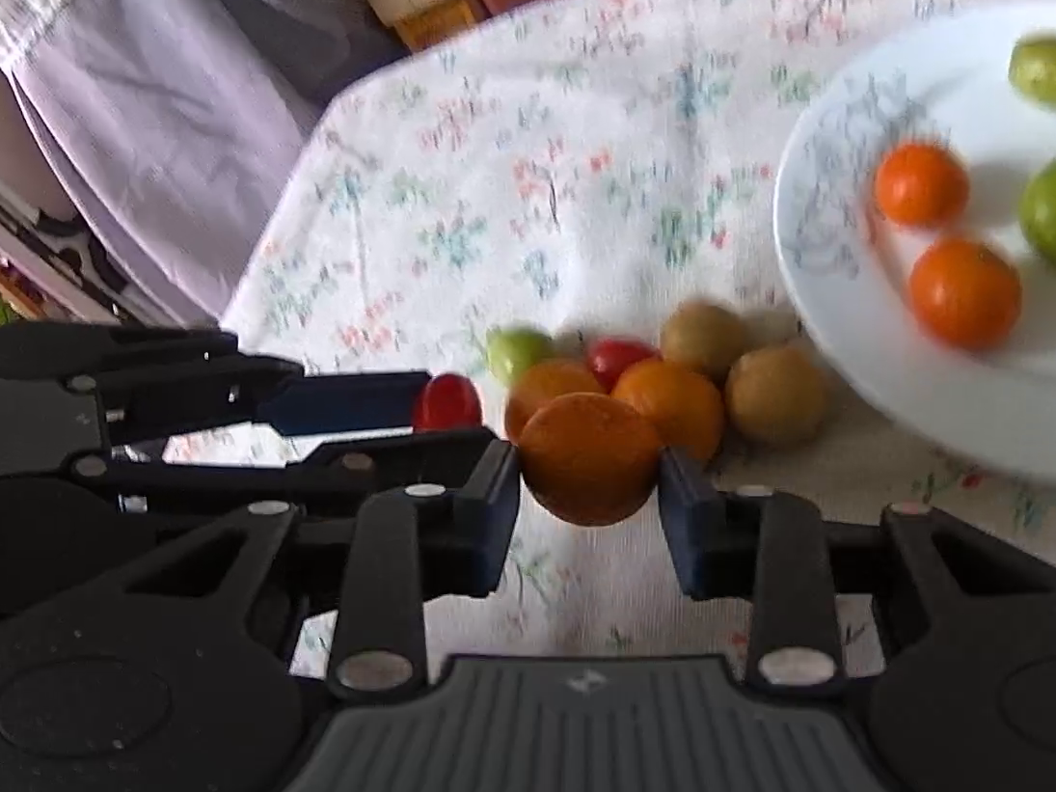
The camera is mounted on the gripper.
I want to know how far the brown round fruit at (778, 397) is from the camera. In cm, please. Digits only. 18.3
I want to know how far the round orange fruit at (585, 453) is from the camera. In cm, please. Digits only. 13.9
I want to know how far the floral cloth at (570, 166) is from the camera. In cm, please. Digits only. 31.7
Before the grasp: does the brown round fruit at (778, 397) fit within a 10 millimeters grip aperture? no
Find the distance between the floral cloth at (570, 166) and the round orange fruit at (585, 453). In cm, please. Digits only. 19.9
